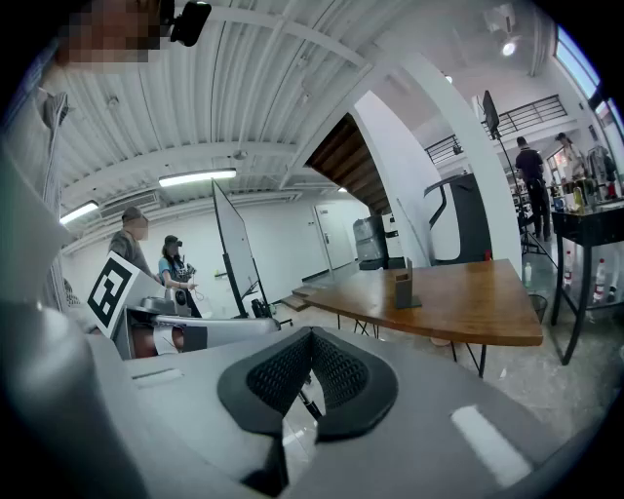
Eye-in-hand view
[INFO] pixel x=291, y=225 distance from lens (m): 3.793
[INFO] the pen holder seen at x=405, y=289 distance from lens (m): 0.442
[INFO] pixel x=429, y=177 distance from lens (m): 2.294
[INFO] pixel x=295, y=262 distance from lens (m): 3.733
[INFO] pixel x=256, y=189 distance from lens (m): 3.306
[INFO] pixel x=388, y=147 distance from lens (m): 1.521
